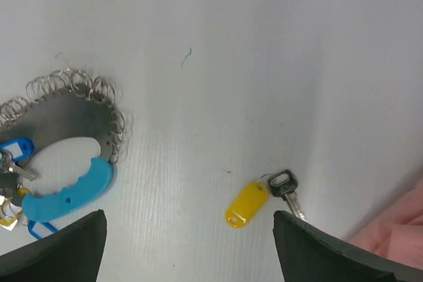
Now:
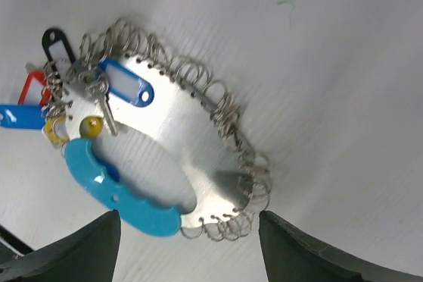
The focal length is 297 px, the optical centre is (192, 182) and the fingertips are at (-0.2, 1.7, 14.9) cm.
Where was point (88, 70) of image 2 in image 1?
out of view
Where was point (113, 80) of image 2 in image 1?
[10, 151]
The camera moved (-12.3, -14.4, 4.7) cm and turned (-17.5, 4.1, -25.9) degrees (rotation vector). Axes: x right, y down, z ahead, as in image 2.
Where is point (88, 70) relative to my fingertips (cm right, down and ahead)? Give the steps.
Match in image 1: out of view, so can't triangulate
Depth ≈ 22.3 cm
Right of the camera = (x - centre x) · depth / focal length = (88 - 192) · 22.3 / 297 = -7.8 cm
Down from the camera = (y - centre y) · depth / focal length = (70 - 182) · 22.3 / 297 = -8.4 cm
From the fingertips = (right, down, depth) - fingertips = (-7.8, -8.4, 22.3) - (-0.2, 1.7, 14.9) = (-7.6, -10.1, 7.4) cm
If I closed now, would that point be between the fingertips? no
